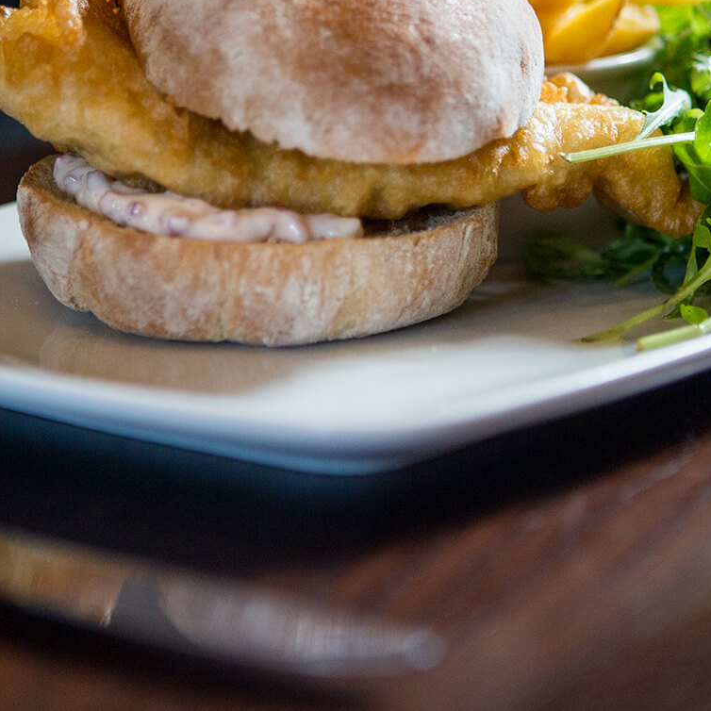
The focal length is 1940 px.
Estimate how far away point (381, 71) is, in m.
0.446
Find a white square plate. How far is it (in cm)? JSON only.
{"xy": [260, 395], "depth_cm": 42.7}
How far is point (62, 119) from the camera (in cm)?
45.8
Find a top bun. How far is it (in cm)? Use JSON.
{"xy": [332, 24], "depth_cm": 44.9}
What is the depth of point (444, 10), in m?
0.461
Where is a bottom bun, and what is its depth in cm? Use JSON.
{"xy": [252, 273], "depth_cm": 45.2}
